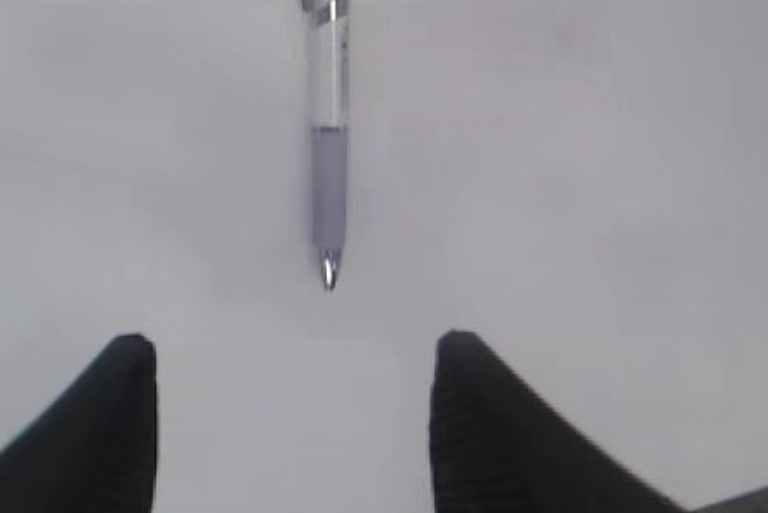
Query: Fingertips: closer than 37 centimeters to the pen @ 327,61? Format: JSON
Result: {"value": true}
